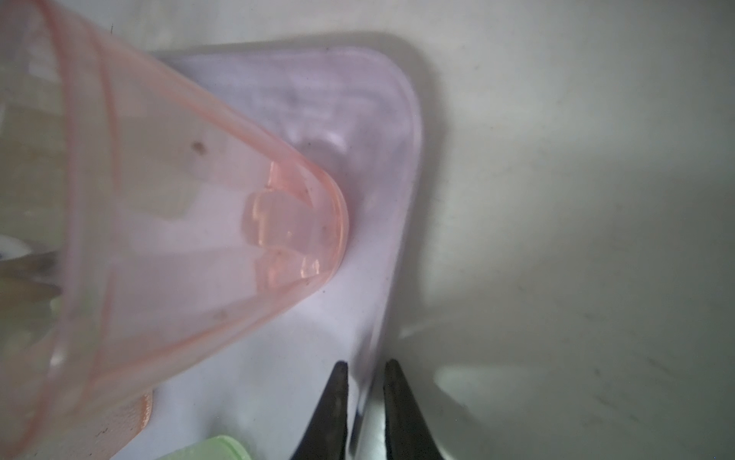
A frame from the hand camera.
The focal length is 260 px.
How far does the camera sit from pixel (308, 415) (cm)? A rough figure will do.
approximately 11 centimeters
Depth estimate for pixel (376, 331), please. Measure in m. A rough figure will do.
approximately 0.10 meters
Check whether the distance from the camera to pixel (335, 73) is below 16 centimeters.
yes
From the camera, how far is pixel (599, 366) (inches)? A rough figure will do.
approximately 3 inches
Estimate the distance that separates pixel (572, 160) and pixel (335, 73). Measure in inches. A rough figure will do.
approximately 3 inches
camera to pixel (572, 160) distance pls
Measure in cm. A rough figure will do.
approximately 7 centimeters
